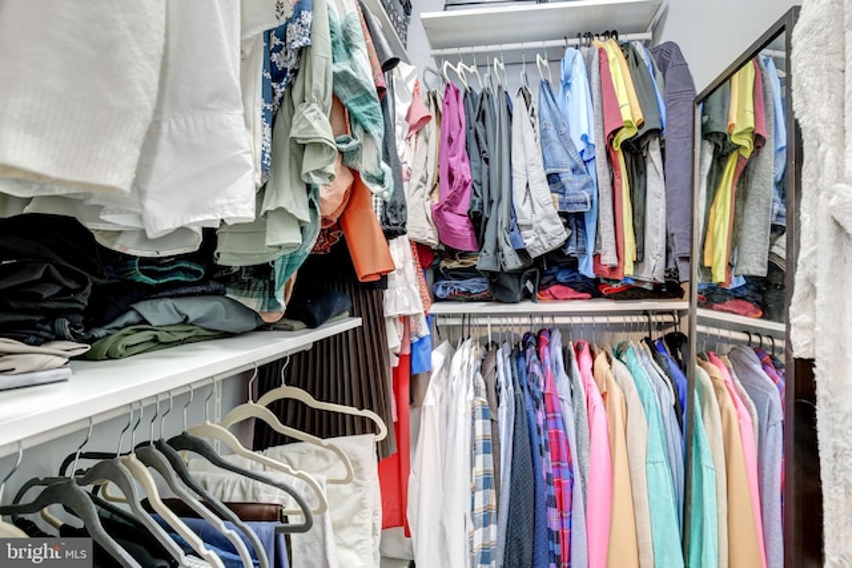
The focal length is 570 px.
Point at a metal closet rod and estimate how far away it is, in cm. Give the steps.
Pixel: (558, 319)
Endpoints: (435, 319), (678, 317)
Span in the image = sqrt((678 - 435)^2 + (319 - 317)^2) = 243 px
True span ≈ 105.0 cm
Depth = focal length * true span / span in the image = 570 * 105.0 / 243 = 246.3 cm
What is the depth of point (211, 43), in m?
0.881
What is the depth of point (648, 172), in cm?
225.6
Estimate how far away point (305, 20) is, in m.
1.161
